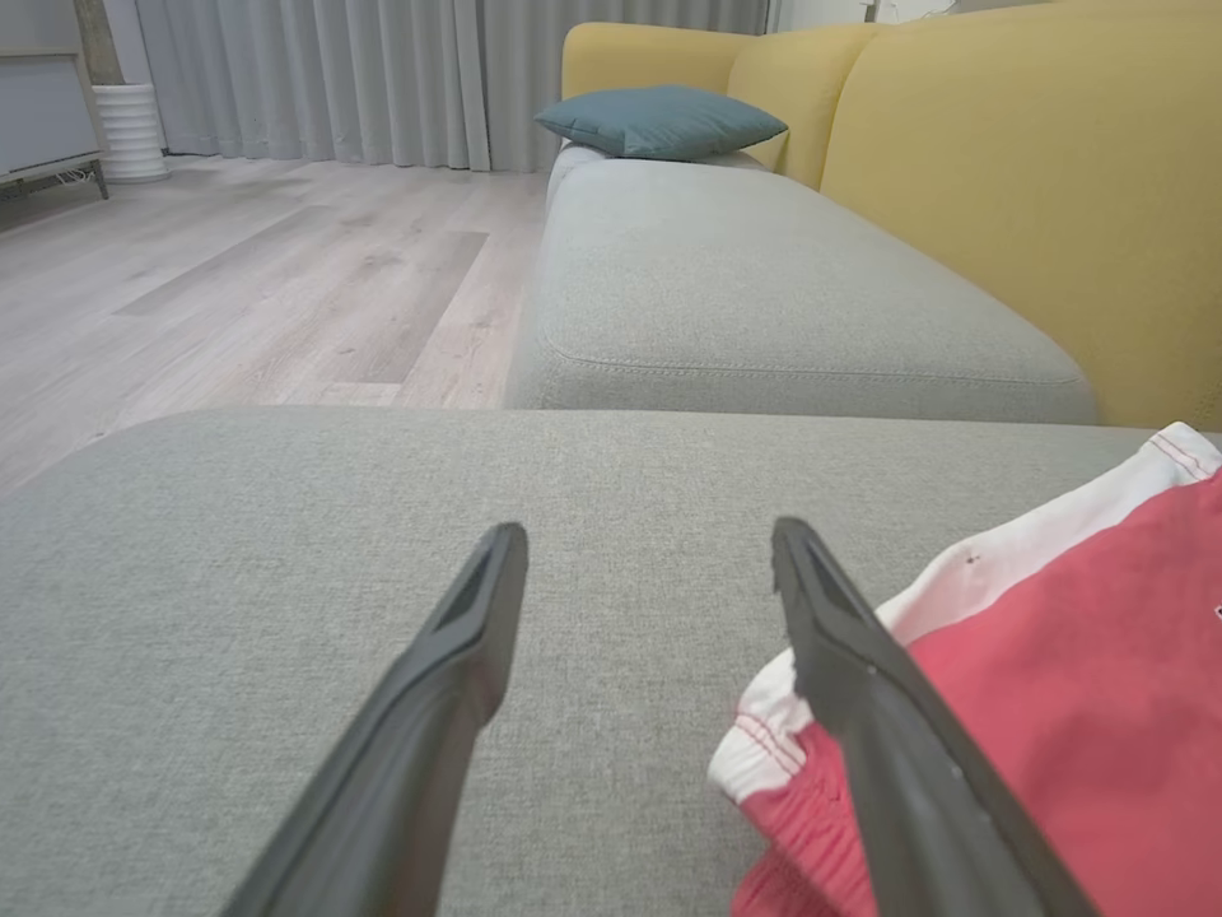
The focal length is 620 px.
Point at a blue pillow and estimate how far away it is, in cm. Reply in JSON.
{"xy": [665, 122], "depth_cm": 143.1}
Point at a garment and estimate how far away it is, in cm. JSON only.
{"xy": [1220, 740], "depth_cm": 17.9}
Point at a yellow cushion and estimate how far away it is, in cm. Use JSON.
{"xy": [1169, 167], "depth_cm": 55.4}
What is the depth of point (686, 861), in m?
0.153
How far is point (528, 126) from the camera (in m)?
3.197
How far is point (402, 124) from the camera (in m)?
3.123
